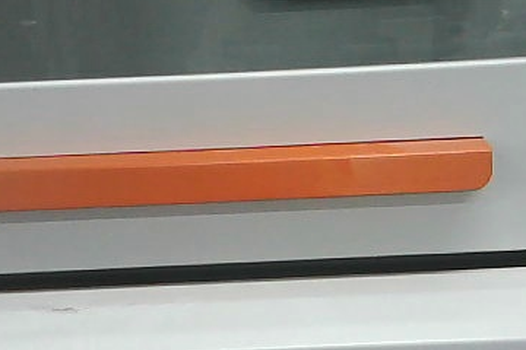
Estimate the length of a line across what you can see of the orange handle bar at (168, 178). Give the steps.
True size ≈ 2.9 cm
Edges: (167, 151), (169, 205)
Size in pixels = √((169 - 167)² + (205 - 151)²) = 54 px
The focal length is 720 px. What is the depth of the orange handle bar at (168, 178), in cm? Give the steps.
Depth = focal length × true size / size in pixels = 720 × 2.9 / 54 = 38.7 cm
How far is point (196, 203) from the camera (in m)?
0.40
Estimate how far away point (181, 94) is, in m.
0.38
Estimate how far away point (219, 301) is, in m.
0.40
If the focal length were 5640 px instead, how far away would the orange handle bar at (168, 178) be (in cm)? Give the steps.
Depth = focal length × true size / size in pixels = 5640 × 2.9 / 54 = 302.9 cm
